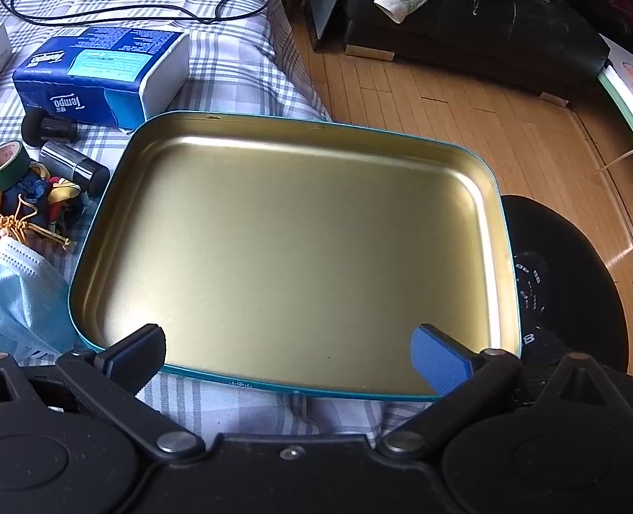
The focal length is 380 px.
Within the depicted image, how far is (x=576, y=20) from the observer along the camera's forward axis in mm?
916

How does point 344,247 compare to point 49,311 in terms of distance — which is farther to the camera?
point 344,247

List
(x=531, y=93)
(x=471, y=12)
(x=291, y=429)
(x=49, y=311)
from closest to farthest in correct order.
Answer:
(x=49, y=311) < (x=291, y=429) < (x=471, y=12) < (x=531, y=93)

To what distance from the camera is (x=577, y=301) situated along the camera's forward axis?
0.438 m

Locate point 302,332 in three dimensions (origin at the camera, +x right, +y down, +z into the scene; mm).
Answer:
(-9, 51, 255)

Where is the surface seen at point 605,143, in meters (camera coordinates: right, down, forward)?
(1.173, -0.433, 1.180)

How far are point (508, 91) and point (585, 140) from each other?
374 millimetres

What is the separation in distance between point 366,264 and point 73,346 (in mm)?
218

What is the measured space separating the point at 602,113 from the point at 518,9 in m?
0.804

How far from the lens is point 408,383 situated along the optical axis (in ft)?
0.815

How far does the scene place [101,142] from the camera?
302mm

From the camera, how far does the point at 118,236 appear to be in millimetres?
262

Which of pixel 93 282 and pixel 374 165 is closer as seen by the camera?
pixel 93 282

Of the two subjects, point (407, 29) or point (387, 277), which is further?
point (407, 29)

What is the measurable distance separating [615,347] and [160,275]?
22.97 inches

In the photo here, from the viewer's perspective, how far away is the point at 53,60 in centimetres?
26.2

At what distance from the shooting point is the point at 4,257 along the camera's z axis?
6.89 inches

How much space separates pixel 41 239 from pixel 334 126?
0.809 ft

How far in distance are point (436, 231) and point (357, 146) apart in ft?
0.317

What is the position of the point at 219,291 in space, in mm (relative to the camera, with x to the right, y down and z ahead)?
(-66, 24, 258)

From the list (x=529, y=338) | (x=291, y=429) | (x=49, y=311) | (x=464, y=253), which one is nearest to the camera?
(x=49, y=311)

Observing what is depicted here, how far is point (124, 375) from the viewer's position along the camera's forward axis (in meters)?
0.094

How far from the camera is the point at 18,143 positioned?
224 mm
